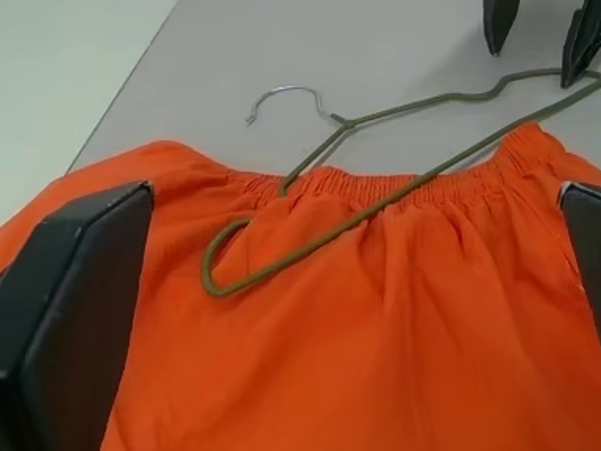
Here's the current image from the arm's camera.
i need the depth for pixel <199, 198>
A. 88 millimetres B. 233 millimetres C. 379 millimetres D. 143 millimetres
Answer: C.
Please tell me the depth of pixel <180, 136> as seen from the camera.
A. 977 millimetres B. 468 millimetres
Answer: B.
For this image, determine the depth of pixel <533, 373>.
A. 522 millimetres B. 176 millimetres C. 363 millimetres D. 253 millimetres
Answer: D.
what depth is pixel <473, 91> at
A. 92 millimetres B. 414 millimetres C. 195 millimetres
Answer: B.
